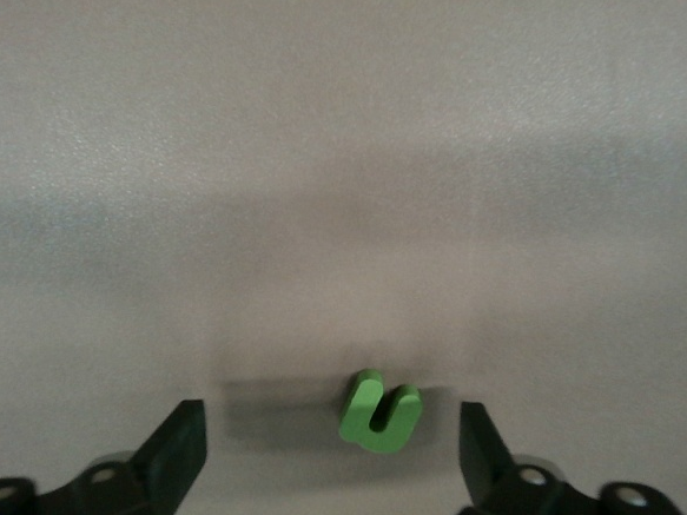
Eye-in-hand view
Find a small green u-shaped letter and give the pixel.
[382, 411]
